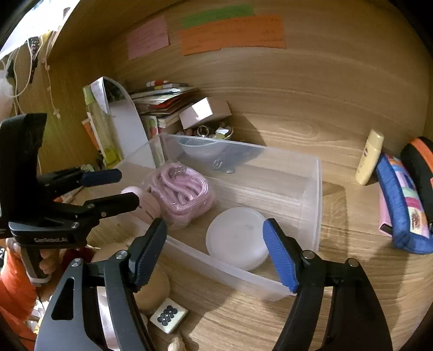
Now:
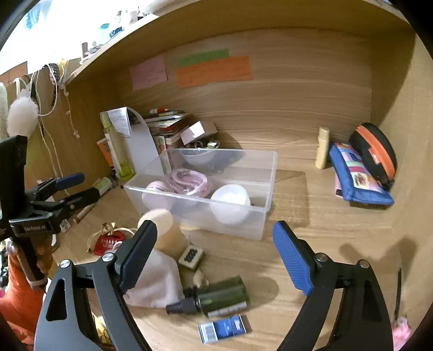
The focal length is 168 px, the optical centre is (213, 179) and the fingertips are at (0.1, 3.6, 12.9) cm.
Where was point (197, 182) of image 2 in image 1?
[194, 189]
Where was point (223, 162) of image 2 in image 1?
[235, 158]
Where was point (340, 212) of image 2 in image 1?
[386, 260]
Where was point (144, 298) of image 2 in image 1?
out of view
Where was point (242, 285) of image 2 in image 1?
out of view
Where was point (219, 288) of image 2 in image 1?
out of view
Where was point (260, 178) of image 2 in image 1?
[286, 189]
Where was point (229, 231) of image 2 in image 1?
[229, 280]
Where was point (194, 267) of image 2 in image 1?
[171, 332]
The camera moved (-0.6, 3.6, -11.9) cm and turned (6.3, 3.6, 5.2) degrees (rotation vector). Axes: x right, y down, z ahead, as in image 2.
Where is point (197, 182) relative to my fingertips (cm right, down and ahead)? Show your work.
Same point in image 1: (194, 189)
Lens distortion: small
Without the rotation = (194, 189) rotated by (-6.3, -3.6, -5.2) degrees = (185, 210)
Disparity in y = 210 − 182 = 28 px
Pixels from centre = 210 − 179 = 31 px
Depth = (focal length × move down − pixels from centre × move ahead) / disparity = (168 × 3.6 − 31 × (-11.9)) / 28 = (604.8 − (-368.9)) / 28 = 973.7 / 28 = 34.8 cm
Right of the camera ≈ -3.5 cm
Down from the camera ≈ 0.6 cm
From the fingertips = (right, down, depth) − fingertips = (-3.5, 0.6, 34.8) − (0.1, 3.6, 12.9) = (-3.6, -3.0, 21.9) cm
Would the fingertips close on that exact spot? no
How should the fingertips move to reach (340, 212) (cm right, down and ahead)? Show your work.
Same point in image 1: (386, 260)
Lens distortion: too large to triangulate
Depth by eye ≈ 23.5 cm
Right of the camera ≈ 23.0 cm
Down from the camera ≈ 6.0 cm
From the fingertips = (right, down, depth) − fingertips = (23.0, 6.0, 23.5) − (0.1, 3.6, 12.9) = (22.9, 2.4, 10.6) cm
Would the fingertips close on that exact spot? no
